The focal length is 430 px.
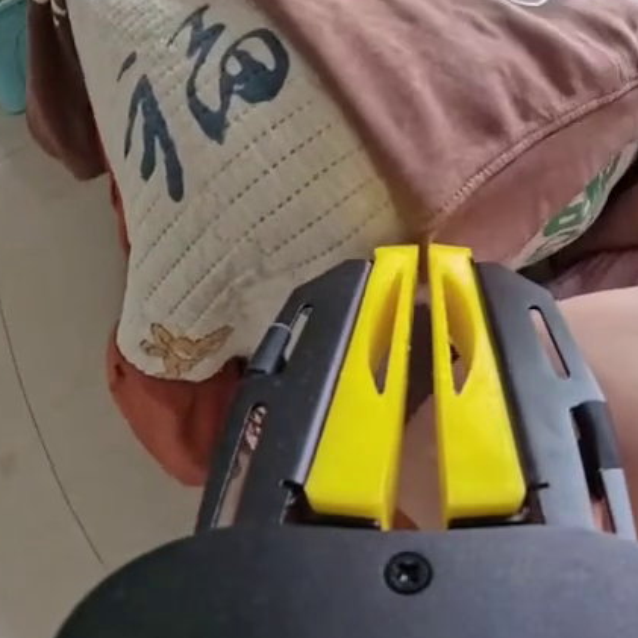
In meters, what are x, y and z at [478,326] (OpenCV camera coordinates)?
(0.034, 0.002, 0.088)

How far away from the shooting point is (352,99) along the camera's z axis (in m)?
0.164

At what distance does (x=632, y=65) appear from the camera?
0.215 meters

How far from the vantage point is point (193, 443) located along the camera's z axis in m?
0.324

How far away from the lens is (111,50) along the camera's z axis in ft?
0.750

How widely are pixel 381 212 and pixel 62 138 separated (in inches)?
22.14

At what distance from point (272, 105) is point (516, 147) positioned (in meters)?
0.117

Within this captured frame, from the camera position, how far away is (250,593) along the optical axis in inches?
2.09

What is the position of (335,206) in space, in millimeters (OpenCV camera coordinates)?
(6, -46, 173)

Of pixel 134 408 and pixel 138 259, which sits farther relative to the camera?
pixel 134 408

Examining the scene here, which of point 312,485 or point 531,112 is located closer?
point 312,485

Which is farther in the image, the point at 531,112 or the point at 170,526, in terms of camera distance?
the point at 170,526

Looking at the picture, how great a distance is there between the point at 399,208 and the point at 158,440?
0.898ft

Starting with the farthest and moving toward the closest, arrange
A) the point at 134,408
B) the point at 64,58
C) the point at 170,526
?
the point at 170,526 → the point at 64,58 → the point at 134,408

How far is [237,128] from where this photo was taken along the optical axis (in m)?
0.176

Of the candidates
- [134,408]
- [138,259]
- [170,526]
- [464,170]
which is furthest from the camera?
[170,526]

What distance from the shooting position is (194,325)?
22.7 cm

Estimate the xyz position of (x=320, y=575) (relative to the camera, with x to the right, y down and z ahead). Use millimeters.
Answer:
(-1, 35, 54)

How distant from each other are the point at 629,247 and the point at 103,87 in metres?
0.682

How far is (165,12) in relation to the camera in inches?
8.24

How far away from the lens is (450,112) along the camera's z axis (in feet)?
0.562

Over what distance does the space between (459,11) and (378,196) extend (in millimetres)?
136

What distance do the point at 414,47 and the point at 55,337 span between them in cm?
69.8
